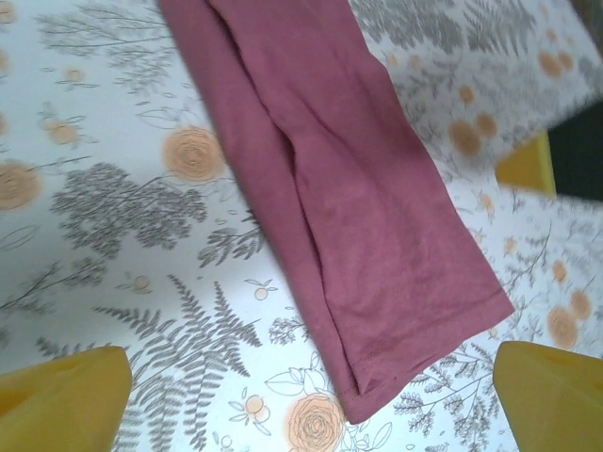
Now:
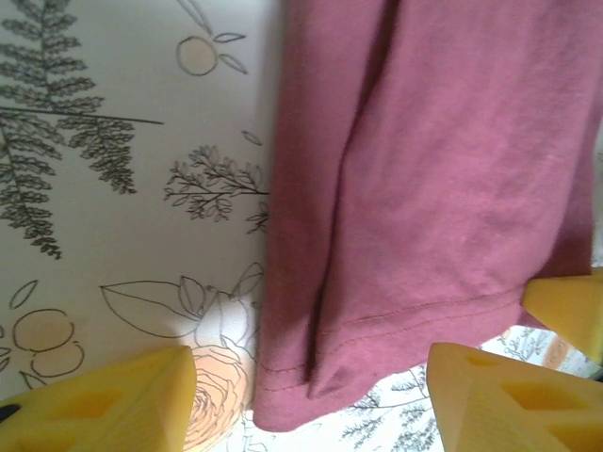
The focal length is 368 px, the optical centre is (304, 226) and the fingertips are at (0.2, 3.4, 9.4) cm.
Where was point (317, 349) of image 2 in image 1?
[355, 375]
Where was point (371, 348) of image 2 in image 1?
[382, 366]
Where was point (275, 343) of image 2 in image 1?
[337, 380]
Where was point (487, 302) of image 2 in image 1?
[442, 321]
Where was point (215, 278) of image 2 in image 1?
[301, 364]
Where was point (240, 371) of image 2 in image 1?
[331, 402]
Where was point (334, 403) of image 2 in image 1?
[382, 400]
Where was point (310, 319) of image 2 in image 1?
[346, 364]
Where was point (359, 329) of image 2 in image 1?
[370, 359]
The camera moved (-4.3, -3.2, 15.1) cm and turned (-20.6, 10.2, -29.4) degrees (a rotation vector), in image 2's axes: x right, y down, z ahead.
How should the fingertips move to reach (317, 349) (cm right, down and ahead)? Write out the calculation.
Match in image 1: (355, 375)
Lens distortion: small
With the camera's turn undone = (355, 375) rotated by (20.6, -10.2, 29.4) degrees = (248, 230)
Disparity in y = 230 − 349 = -119 px
Pixels from centre = 230 − 226 = 4 px
Depth = (focal length × move down − pixels from centre × move ahead) ÷ disparity = (368 × (-3.2) − 4 × 15.1) ÷ (-119) = (-1177.6 − 60.4) ÷ (-119) = -1238 ÷ (-119) = 10.4 cm
Right of the camera = (x − centre x) × depth ÷ focal length = (317 − 304) × 10.4 ÷ 368 = 0.4 cm
Down from the camera = (y − centre y) × depth ÷ focal length = (349 − 226) × 10.4 ÷ 368 = 3.5 cm
From the fingertips = (right, down, depth) − fingertips = (0.4, 3.5, 10.4) − (0.2, 3.4, 9.4) = (0.2, 0.1, 1.0) cm
Is that point where the fingertips would close? maybe
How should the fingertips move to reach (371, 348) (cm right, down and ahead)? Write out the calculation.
Match in image 1: (382, 366)
Lens distortion: small
With the camera's turn undone = (382, 366) rotated by (20.6, -10.2, 29.4) degrees = (274, 234)
Disparity in y = 234 − 348 = -114 px
Pixels from centre = 234 − 226 = 8 px
Depth = (focal length × move down − pixels from centre × move ahead) ÷ disparity = (368 × (-3.2) − 8 × 15.1) ÷ (-114) = (-1177.6 − 120.8) ÷ (-114) = -1298.4 ÷ (-114) = 11.4 cm
Right of the camera = (x − centre x) × depth ÷ focal length = (371 − 304) × 11.4 ÷ 368 = 2.1 cm
Down from the camera = (y − centre y) × depth ÷ focal length = (348 − 226) × 11.4 ÷ 368 = 3.8 cm
From the fingertips = (right, down, depth) − fingertips = (2.1, 3.8, 11.4) − (0.2, 3.4, 9.4) = (1.9, 0.4, 2.0) cm
Is that point where the fingertips would close? no
